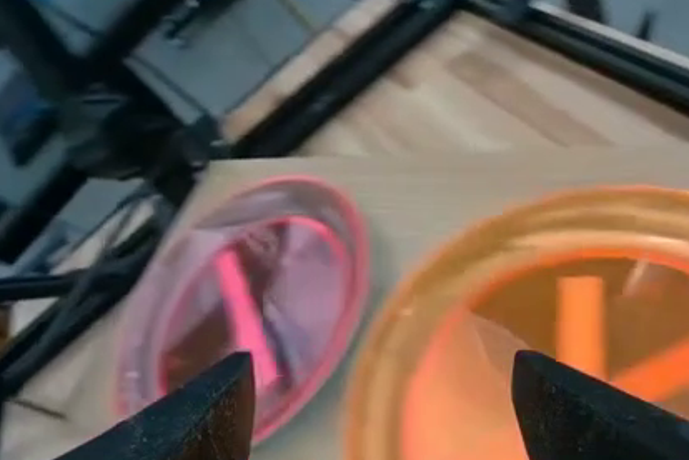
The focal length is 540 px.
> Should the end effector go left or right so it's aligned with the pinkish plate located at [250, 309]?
Left.
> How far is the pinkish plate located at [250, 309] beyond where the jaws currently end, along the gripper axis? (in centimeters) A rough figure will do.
Approximately 16 cm.
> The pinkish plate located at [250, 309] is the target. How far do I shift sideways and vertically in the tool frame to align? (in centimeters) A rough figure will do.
Left: 6 cm / down: 6 cm.
